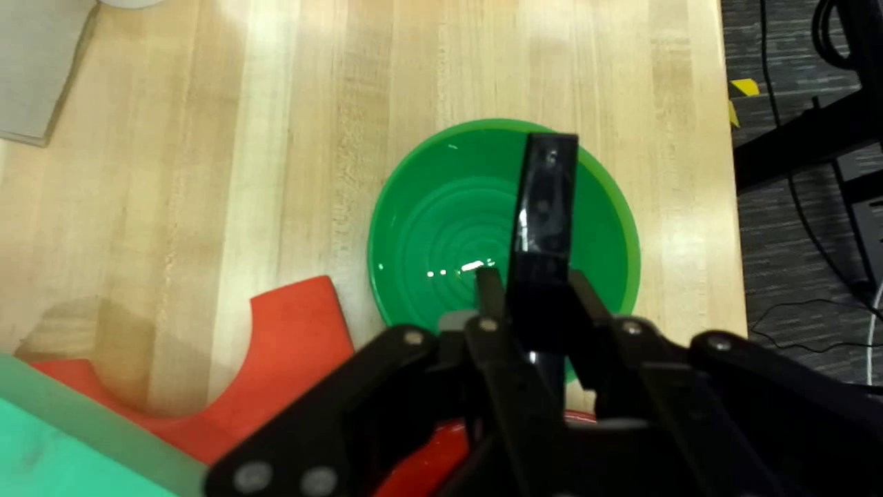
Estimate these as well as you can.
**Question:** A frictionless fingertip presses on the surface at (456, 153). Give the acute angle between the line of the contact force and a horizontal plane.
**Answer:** 19°

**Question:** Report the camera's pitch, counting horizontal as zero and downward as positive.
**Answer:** 77°

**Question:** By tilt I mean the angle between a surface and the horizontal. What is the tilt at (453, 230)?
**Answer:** 6°

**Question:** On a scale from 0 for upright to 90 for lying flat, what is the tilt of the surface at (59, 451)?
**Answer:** 88°

